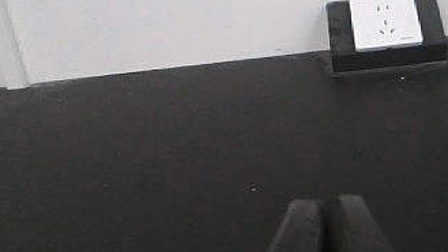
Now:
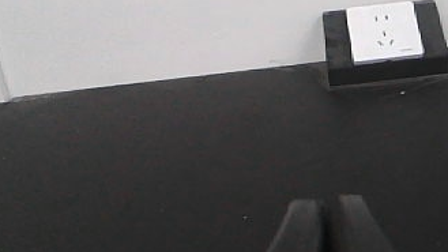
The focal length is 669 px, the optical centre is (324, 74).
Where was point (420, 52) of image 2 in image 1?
[419, 40]
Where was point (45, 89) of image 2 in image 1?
[62, 76]
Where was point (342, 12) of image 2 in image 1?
[345, 3]
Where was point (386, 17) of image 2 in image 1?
[387, 7]
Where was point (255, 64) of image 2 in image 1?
[262, 53]
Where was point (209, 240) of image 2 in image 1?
[219, 212]
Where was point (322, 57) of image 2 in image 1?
[326, 46]
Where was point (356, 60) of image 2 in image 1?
[358, 48]
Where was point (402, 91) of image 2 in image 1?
[402, 77]
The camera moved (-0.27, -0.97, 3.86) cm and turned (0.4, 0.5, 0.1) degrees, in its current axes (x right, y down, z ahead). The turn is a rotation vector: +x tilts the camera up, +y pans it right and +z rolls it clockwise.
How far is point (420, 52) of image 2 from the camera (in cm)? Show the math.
Match in image 1: (419, 40)
Lens distortion: small
With the camera's turn undone = (419, 40) rotated by (-0.4, -0.5, -0.1) degrees = (413, 45)
Disparity in x = 413 − 420 = -7 px, too small to triangulate
Estimated depth ≈ 78.5 cm
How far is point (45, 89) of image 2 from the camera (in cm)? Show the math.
Match in image 1: (62, 76)
Lens distortion: small
With the camera's turn undone = (62, 76) rotated by (-0.4, -0.5, -0.1) degrees = (55, 81)
Disparity in x = 55 − 45 = 10 px
Pixels from centre = 55 − 324 = -269 px
Depth = (focal length × move right − pixels from centre × move ahead) / disparity = (669 × (-0.27) − (-269) × 3.86) / 10 = (-180.63 − (-1038.34)) / 10 = 857.71 / 10 = 85.8 cm
